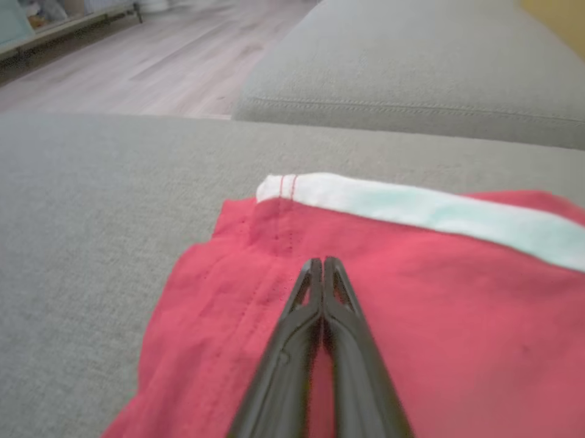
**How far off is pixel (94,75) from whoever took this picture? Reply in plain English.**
I'd say 6ft.

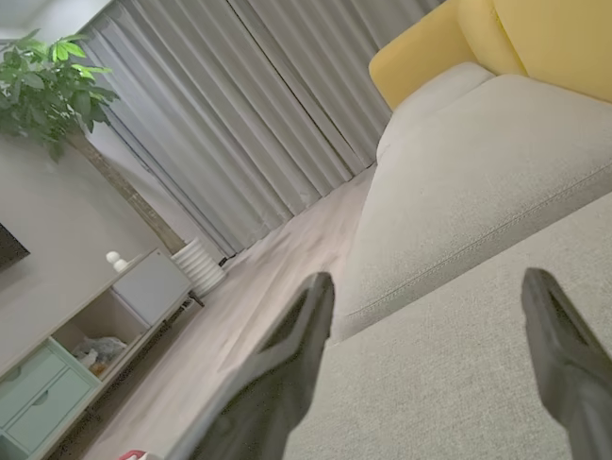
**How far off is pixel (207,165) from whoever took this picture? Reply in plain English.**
I'd say 14ft.

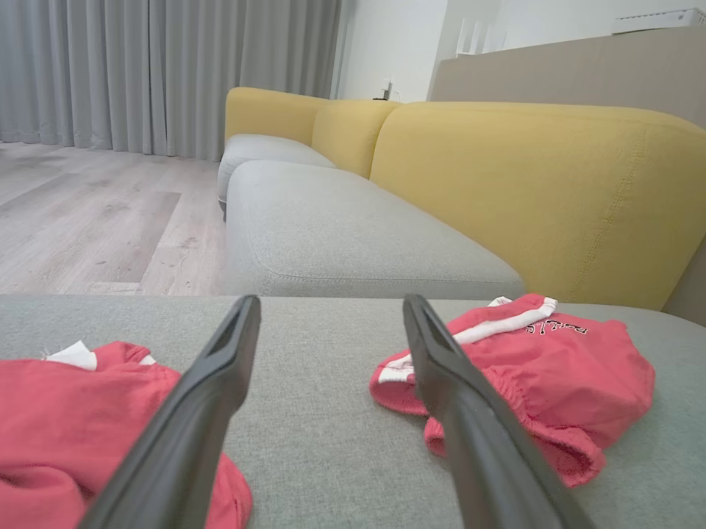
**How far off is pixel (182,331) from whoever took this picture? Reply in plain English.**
I'd say 1ft.

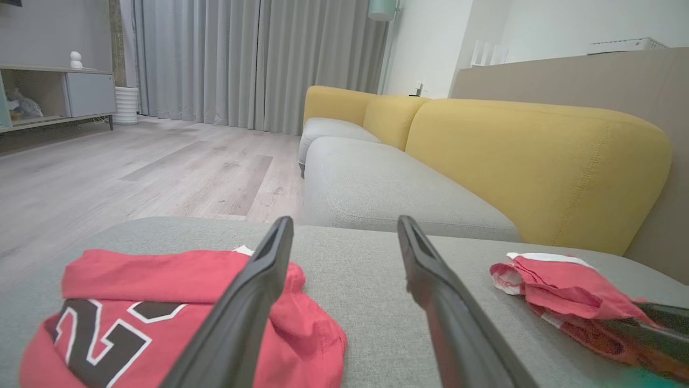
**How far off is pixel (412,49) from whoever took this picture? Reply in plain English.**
I'd say 8ft.

